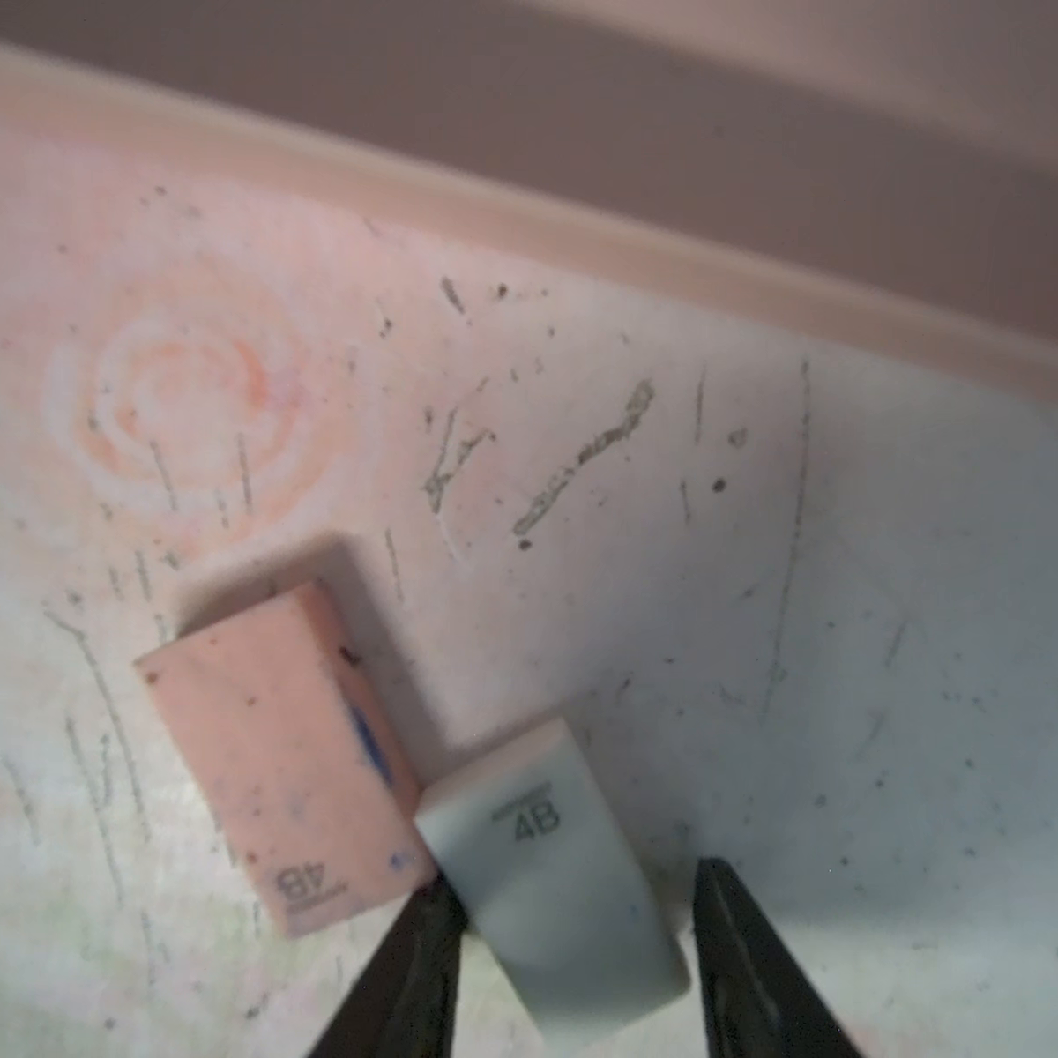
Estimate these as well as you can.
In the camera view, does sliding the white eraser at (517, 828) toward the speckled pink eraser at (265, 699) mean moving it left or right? left
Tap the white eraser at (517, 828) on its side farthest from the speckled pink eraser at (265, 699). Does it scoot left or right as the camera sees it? left
